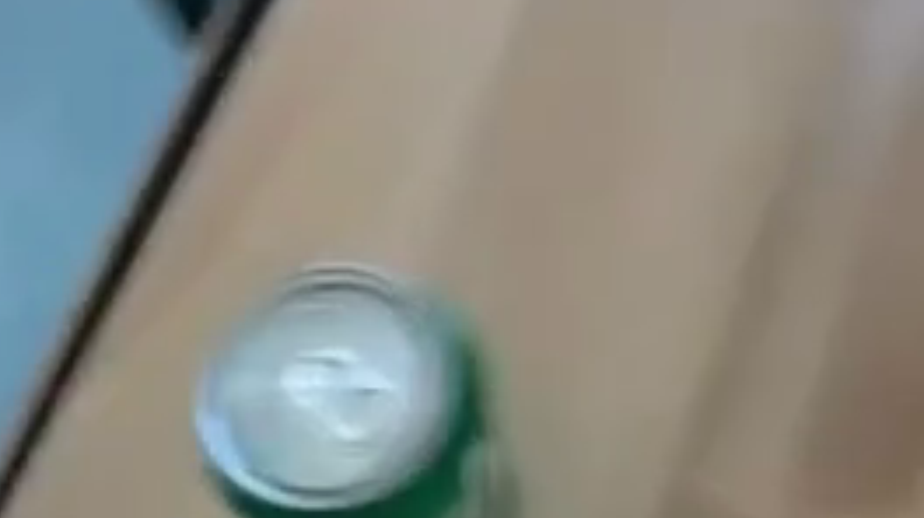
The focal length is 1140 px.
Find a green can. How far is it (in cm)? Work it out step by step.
Position in the image: (351, 456)
Endpoints: (197, 428), (488, 428)
Span in pixels = 488 − 197 = 291 px
True span ≈ 6.4 cm
Distance = focal length × true span / span in pixels = 1140 × 6.4 / 291 = 25.1 cm
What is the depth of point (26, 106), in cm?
143.6
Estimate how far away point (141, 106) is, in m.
1.408
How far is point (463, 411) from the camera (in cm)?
24.9
